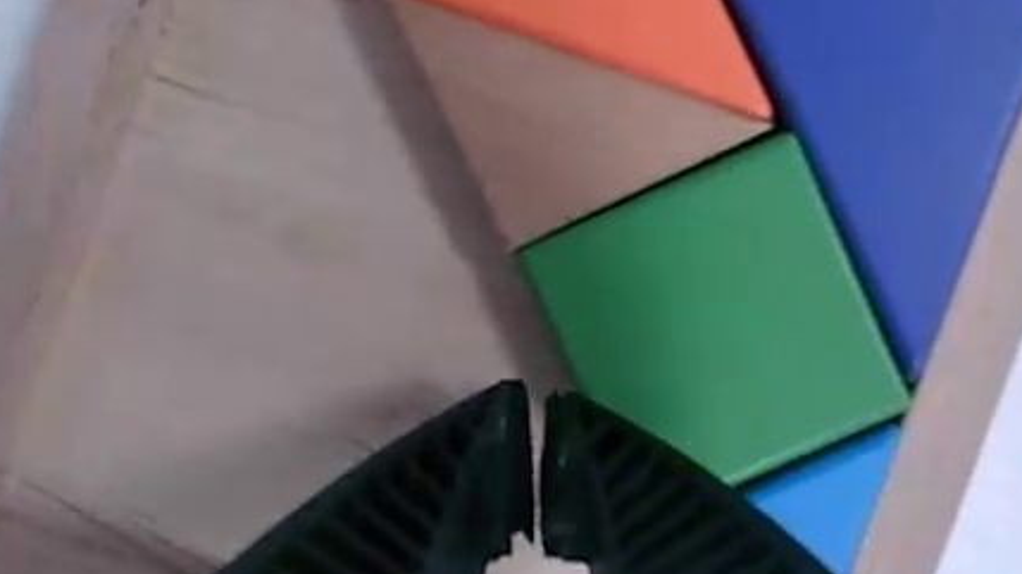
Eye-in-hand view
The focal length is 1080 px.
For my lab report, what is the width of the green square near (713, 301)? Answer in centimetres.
3.4 cm
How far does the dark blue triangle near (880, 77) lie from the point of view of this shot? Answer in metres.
0.125 m
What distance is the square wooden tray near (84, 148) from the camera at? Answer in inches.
5.1 in
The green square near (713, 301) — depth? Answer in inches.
5.0 in
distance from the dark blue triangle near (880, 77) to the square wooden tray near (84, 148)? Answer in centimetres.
9.4 cm
